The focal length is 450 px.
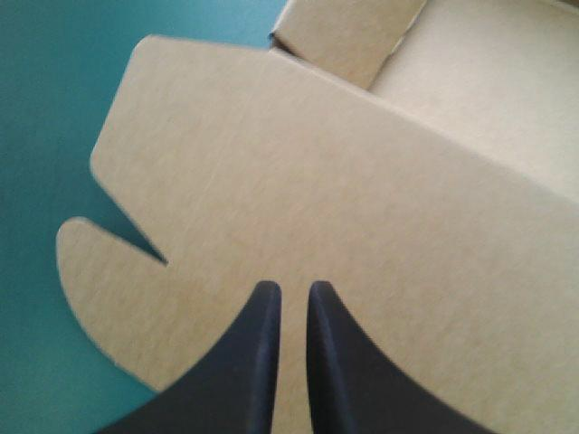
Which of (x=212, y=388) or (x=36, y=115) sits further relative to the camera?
(x=36, y=115)

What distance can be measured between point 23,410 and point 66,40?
0.341 meters

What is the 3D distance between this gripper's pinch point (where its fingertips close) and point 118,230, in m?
0.313

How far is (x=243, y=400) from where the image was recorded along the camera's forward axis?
67 millimetres

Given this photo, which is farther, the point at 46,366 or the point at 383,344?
the point at 46,366

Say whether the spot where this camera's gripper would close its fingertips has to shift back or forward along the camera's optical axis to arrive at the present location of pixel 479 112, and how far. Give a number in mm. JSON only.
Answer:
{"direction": "forward", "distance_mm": 248}

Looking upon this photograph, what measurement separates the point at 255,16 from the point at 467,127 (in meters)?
0.218

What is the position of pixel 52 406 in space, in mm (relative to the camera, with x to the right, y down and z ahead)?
(-192, 171, 367)

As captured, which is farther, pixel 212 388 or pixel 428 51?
pixel 428 51

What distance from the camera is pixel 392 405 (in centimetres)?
6.7

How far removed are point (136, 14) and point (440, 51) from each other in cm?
29.1

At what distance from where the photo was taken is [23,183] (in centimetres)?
42.0

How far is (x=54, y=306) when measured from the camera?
0.386 m

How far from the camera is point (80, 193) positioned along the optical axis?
410 millimetres

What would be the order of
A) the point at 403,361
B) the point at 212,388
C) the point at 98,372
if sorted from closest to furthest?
the point at 212,388 → the point at 403,361 → the point at 98,372

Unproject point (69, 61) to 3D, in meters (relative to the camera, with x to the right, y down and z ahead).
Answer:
(-0.216, -0.133, 0.444)

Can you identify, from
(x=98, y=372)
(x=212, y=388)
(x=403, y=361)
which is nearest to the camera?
(x=212, y=388)

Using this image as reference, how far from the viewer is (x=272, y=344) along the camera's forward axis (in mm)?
93

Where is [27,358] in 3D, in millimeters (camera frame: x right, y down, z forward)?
(-219, 137, 379)

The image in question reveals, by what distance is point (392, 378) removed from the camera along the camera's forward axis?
75 millimetres

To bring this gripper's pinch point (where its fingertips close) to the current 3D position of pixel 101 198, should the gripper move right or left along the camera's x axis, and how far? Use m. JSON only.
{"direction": "left", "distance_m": 0.170}

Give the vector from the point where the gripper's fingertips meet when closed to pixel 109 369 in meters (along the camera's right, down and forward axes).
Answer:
(-0.148, 0.109, 0.245)

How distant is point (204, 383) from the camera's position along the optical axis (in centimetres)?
7.2

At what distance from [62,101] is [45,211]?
0.353ft

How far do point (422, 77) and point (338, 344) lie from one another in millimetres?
342

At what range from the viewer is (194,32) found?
0.431 metres

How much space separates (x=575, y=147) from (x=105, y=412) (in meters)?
0.426
